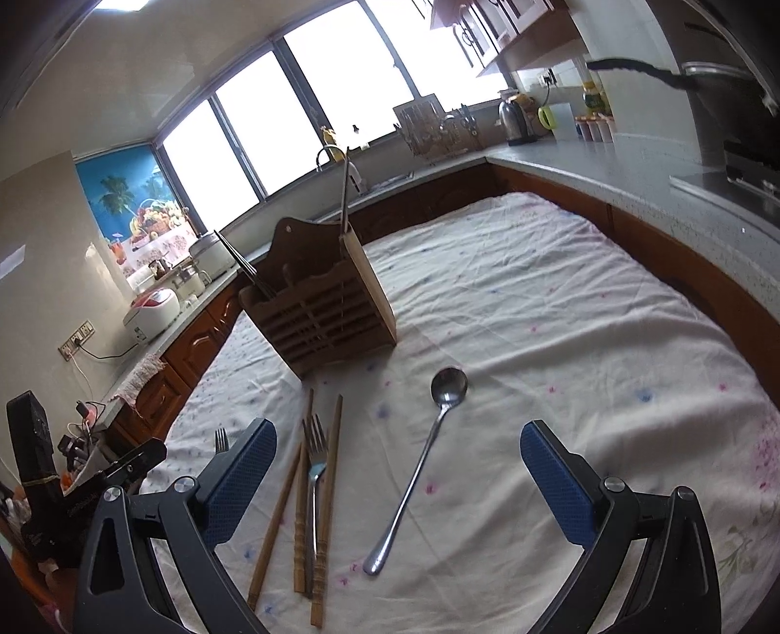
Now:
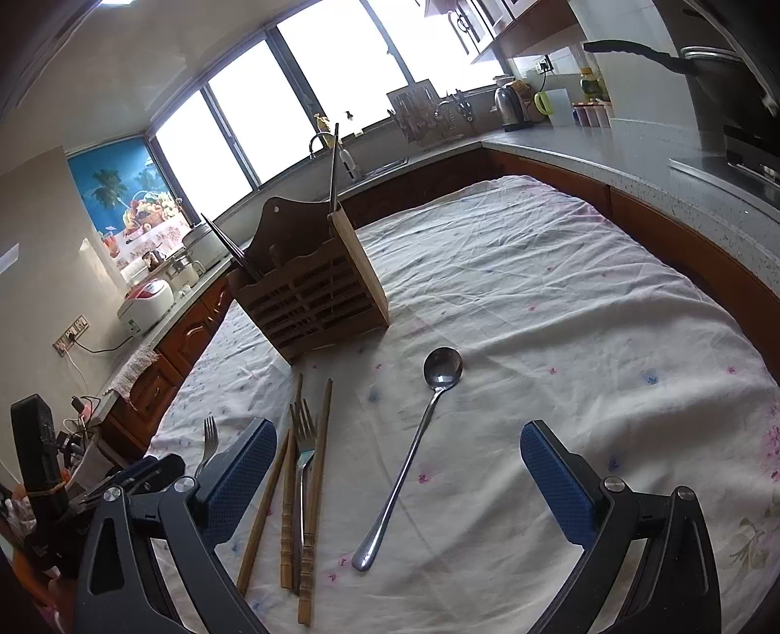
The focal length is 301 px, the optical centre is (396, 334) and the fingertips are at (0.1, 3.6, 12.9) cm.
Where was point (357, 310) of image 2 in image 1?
[366, 328]
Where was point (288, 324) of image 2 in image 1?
[299, 341]
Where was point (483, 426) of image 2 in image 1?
[486, 442]
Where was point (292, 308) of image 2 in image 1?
[303, 326]
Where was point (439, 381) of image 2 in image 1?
[446, 399]
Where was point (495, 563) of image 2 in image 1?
[495, 567]
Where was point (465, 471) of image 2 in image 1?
[469, 483]
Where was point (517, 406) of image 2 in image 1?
[518, 422]
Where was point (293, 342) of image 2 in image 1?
[304, 358]
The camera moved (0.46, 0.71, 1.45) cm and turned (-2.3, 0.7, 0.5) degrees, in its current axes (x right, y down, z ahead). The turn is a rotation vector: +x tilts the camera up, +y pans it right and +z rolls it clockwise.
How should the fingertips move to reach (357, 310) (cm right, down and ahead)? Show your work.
Same point in image 1: (366, 328)
Lens distortion: small
Corrected for the turn = (366, 328) rotated by (2.3, -0.7, -0.5) degrees = (362, 316)
Disparity in y = 316 - 310 = 6 px, too small to triangulate
Estimated depth ≈ 33.0 cm
Right of the camera = (x - centre x) · depth / focal length = (357 - 396) · 33.0 / 301 = -4.3 cm
Down from the camera = (y - centre y) · depth / focal length = (310 - 334) · 33.0 / 301 = -2.6 cm
From the fingertips = (right, down, depth) - fingertips = (-4.3, -2.6, 33.0) - (0.1, 3.6, 12.9) = (-4.4, -6.2, 20.1) cm
If I closed now, would that point be between the fingertips? no
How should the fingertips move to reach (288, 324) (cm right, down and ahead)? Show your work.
Same point in image 1: (299, 341)
Lens distortion: small
Corrected for the turn = (299, 341) rotated by (2.3, -0.7, -0.5) degrees = (295, 330)
Disparity in x = 295 - 288 = 7 px, too small to triangulate
Estimated depth ≈ 33.4 cm
Right of the camera ≈ -12.5 cm
Down from the camera ≈ -1.1 cm
From the fingertips = (right, down, depth) - fingertips = (-12.5, -1.1, 33.4) - (0.1, 3.6, 12.9) = (-12.6, -4.7, 20.5) cm
If I closed now, would that point be between the fingertips? no
